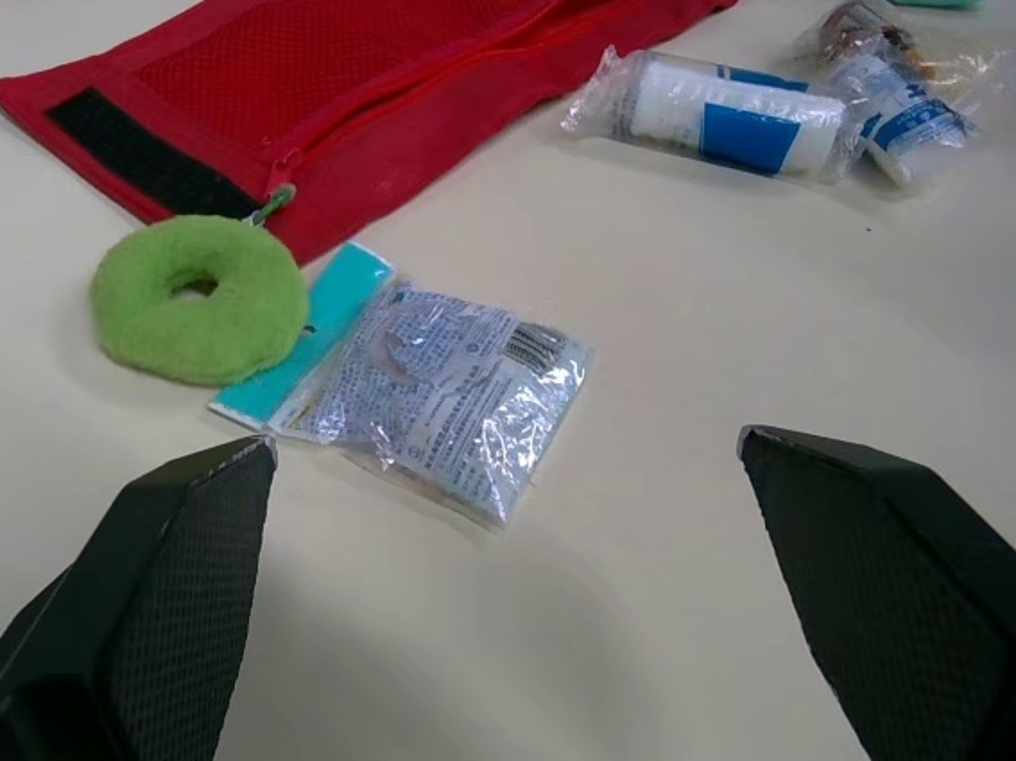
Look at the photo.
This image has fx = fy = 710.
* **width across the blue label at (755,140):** 0.021 meters
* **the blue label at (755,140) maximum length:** 0.033 meters
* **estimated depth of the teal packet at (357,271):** 0.226 meters
